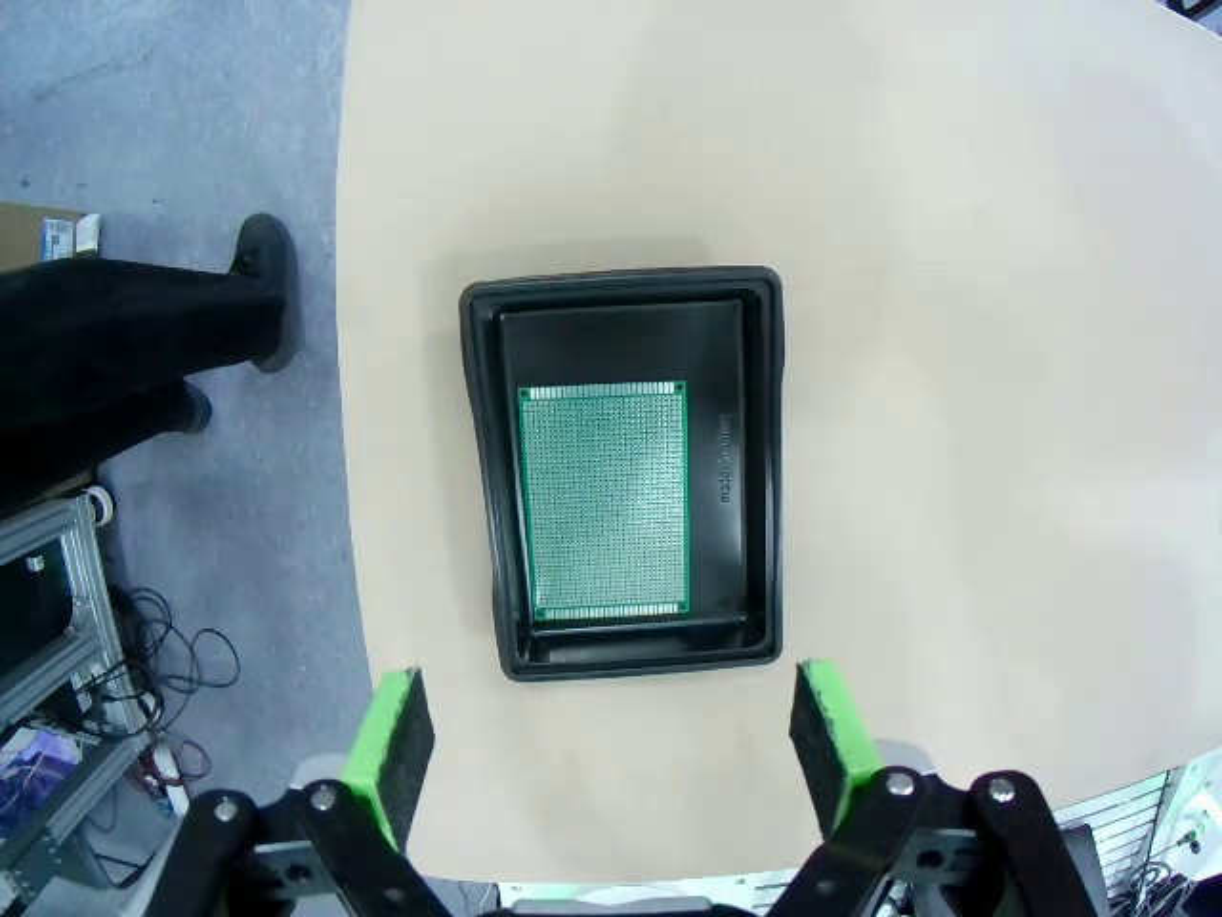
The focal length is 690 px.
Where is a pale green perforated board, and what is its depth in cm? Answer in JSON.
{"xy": [604, 447], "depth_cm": 32.5}
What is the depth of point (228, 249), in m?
1.098
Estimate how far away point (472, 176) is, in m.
0.297
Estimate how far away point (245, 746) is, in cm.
135.0
